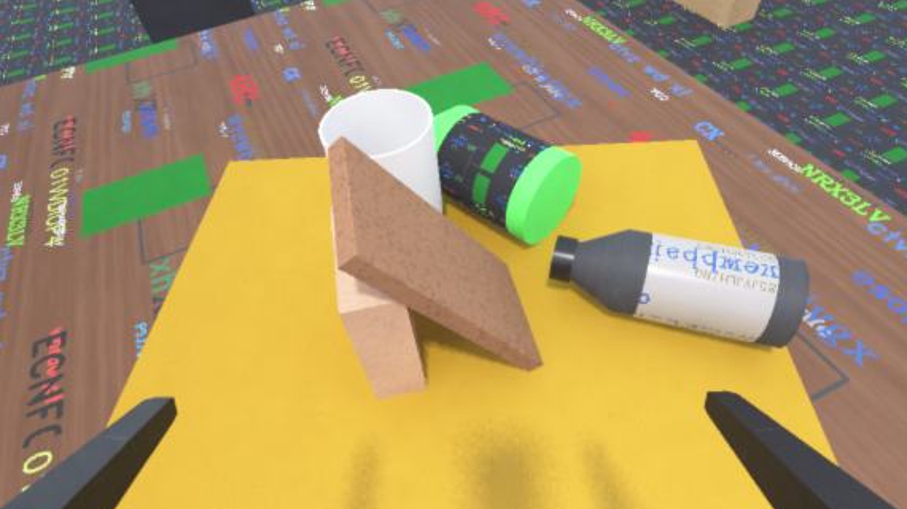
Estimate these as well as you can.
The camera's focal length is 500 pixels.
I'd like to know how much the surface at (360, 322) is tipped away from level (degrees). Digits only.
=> 90
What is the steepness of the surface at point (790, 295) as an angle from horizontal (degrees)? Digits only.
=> 30
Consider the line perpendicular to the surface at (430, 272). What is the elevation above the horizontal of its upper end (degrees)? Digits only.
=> 34
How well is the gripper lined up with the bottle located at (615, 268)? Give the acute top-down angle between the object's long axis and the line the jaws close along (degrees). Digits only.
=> 20
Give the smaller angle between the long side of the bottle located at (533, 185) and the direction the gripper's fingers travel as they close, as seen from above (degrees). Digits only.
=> 44
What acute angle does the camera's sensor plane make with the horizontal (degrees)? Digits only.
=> 41
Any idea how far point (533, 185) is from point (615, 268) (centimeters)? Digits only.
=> 7
